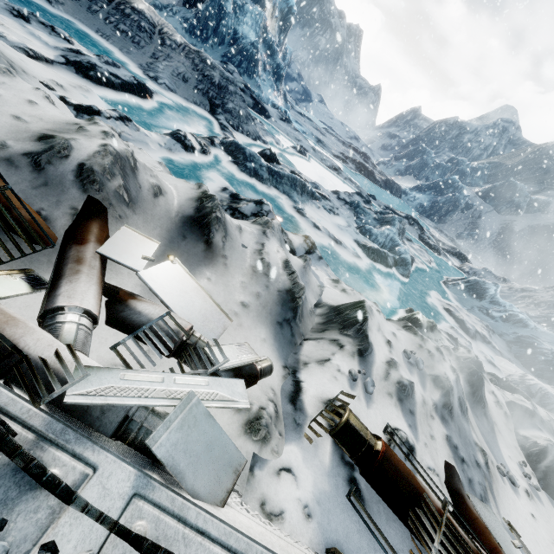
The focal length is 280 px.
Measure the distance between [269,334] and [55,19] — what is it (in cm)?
1333

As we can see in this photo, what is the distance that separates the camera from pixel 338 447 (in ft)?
7.29

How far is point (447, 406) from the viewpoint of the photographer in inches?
128

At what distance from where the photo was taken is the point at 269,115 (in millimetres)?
19078

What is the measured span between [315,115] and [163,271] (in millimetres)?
75242

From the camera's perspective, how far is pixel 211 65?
39.4 ft

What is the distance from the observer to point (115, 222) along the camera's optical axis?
2.61 metres

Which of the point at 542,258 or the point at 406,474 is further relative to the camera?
the point at 542,258

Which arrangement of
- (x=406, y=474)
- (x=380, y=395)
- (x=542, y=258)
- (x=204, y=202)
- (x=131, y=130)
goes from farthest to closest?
(x=542, y=258) → (x=131, y=130) → (x=204, y=202) → (x=380, y=395) → (x=406, y=474)

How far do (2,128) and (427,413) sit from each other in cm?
494

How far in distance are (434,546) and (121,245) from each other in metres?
3.08

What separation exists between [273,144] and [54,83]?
1051 cm

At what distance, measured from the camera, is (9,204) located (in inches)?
71.1

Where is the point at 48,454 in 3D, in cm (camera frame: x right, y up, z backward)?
(-93, -73, -113)

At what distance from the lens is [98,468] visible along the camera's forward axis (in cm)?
119

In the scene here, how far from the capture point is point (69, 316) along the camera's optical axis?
1.59 metres

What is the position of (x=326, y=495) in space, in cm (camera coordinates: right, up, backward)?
(34, -149, -189)

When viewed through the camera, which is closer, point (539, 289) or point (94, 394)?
point (94, 394)

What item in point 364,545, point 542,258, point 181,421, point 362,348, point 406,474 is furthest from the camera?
point 542,258

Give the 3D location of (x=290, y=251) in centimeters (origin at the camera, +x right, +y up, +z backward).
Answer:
(30, 58, -625)

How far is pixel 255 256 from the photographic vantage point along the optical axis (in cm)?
377

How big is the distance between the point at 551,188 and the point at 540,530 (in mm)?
59391
